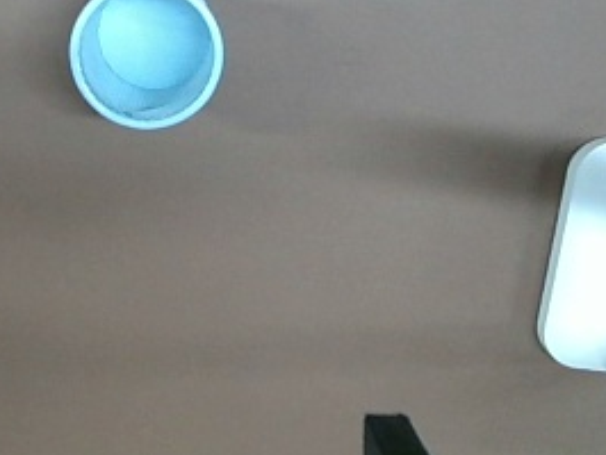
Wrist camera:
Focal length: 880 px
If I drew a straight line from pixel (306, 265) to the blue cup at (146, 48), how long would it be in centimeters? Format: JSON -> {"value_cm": 19.5}
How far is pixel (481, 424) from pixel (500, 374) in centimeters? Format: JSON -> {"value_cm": 4.2}
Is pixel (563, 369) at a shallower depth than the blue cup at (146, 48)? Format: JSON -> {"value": false}
